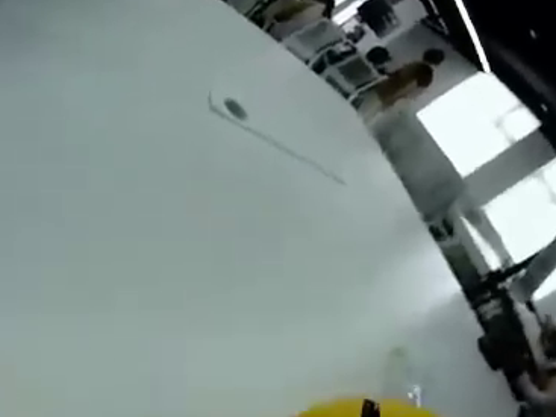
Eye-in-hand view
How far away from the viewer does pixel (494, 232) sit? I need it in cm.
379cm.

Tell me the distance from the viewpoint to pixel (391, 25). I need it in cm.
309cm.

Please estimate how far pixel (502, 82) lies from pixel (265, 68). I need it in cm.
529cm.

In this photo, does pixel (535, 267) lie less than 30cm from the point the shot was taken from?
No.

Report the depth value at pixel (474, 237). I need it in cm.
201cm.

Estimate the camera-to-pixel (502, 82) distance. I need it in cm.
407cm.

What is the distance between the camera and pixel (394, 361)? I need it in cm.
32cm.

